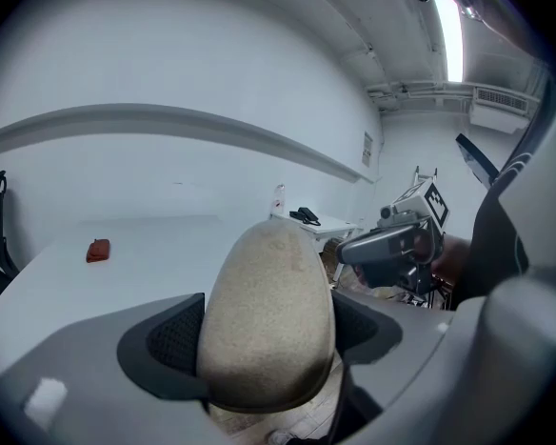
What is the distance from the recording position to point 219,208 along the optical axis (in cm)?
112.0

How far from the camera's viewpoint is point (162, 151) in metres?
0.751

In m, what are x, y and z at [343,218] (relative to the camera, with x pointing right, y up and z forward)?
(1.131, 0.069, 2.389)

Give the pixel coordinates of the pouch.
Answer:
(268, 317)

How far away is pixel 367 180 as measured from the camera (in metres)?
2.443

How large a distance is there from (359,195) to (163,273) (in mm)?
2917

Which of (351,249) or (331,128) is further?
(331,128)

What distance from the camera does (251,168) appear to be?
1.193 m

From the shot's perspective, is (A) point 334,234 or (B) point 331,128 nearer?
(A) point 334,234

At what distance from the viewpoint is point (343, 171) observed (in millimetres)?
2041

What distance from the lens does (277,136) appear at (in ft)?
3.783

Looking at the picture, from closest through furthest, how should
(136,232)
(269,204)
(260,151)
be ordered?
(136,232) < (260,151) < (269,204)

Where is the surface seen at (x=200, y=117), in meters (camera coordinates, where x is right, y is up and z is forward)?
(-0.530, 0.738, 0.795)

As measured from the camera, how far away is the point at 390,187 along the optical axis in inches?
95.16

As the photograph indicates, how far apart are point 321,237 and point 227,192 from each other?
85.2 cm

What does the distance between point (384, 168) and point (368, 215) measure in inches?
40.70

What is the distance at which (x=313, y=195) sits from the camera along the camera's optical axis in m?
1.776

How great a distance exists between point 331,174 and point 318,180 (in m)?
0.304
